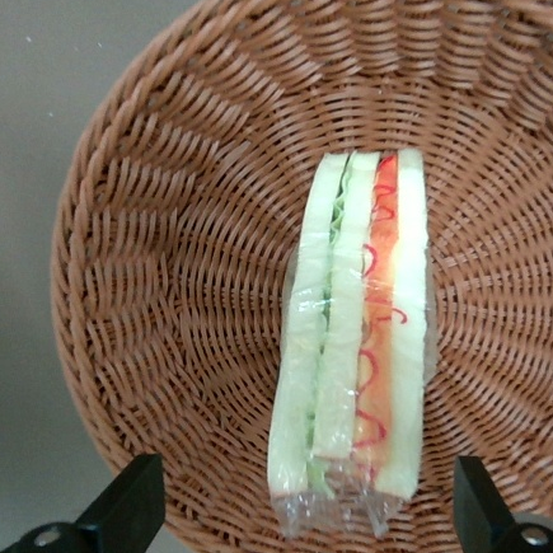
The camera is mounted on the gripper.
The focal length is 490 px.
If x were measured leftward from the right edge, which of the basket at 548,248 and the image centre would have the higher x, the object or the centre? the centre
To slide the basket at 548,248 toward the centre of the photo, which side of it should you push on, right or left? right
